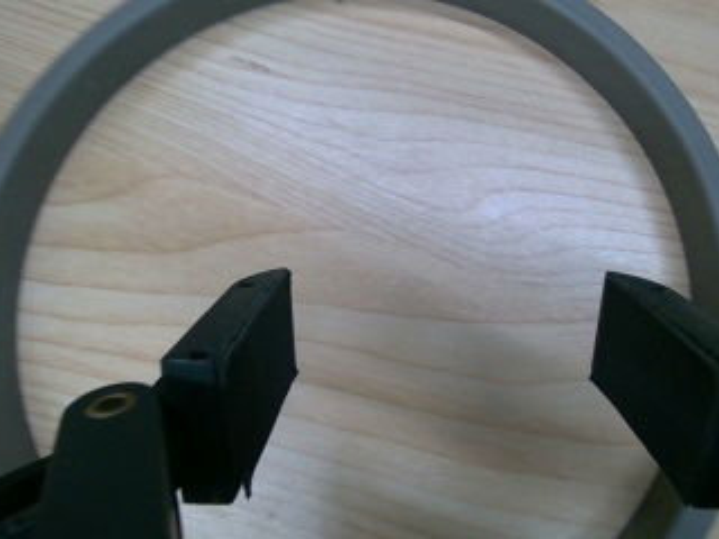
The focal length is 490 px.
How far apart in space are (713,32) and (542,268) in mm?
94

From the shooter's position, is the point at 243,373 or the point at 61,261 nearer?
the point at 243,373

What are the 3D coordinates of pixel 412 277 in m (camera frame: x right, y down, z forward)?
(0.015, 0.002, 0.138)

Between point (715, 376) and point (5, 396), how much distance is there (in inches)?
6.44

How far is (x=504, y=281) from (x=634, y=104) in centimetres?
6.6

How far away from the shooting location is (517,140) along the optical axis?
0.466 feet

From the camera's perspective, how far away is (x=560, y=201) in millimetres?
137

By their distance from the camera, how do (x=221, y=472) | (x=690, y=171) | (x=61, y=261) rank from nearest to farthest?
(x=221, y=472)
(x=690, y=171)
(x=61, y=261)

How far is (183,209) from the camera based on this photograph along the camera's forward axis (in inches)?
5.87

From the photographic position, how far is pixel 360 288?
0.139m

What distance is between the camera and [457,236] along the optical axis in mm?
139

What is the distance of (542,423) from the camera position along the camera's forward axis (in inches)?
4.99

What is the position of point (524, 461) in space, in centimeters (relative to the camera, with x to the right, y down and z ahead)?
(4.4, 5.1, 12.6)

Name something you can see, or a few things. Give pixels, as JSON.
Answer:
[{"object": "grey ring", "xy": [704, 192]}]

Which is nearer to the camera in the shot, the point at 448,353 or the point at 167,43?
the point at 448,353

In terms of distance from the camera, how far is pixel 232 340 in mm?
72

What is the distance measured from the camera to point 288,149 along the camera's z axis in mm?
149

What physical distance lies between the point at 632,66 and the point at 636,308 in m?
0.092
